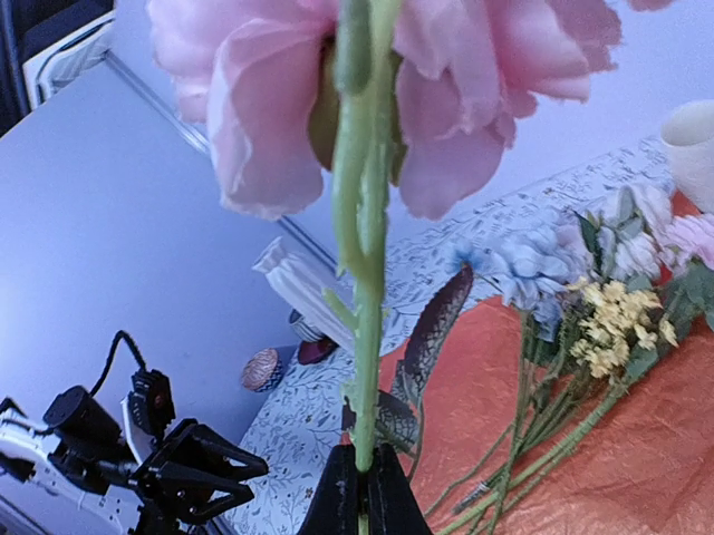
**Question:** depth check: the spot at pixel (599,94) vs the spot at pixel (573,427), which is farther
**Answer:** spot at pixel (599,94)

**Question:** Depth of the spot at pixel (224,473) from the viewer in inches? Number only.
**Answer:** 12.0

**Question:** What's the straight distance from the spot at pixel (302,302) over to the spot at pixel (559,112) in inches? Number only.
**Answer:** 19.5

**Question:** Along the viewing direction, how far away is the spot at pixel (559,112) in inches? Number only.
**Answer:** 19.0

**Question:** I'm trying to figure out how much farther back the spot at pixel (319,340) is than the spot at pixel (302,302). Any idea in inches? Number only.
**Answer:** 7.4

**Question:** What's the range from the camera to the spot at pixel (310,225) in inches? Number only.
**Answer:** 39.8

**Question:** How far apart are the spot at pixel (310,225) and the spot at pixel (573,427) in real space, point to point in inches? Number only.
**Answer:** 33.1

